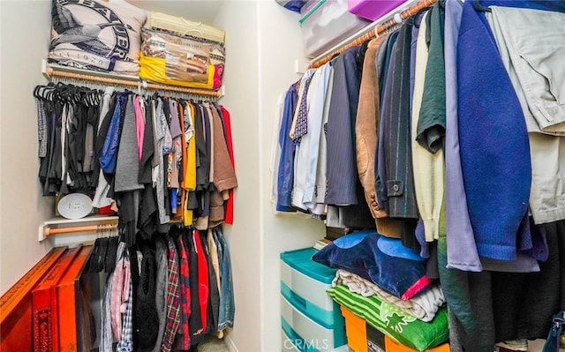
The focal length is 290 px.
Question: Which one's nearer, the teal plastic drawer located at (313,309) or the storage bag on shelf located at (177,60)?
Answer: teal plastic drawer

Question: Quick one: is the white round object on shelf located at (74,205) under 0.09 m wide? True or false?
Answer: False

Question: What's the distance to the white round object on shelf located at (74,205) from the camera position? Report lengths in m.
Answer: 1.87

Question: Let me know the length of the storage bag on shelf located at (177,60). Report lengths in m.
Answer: 0.58

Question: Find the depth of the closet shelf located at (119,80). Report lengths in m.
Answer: 1.96

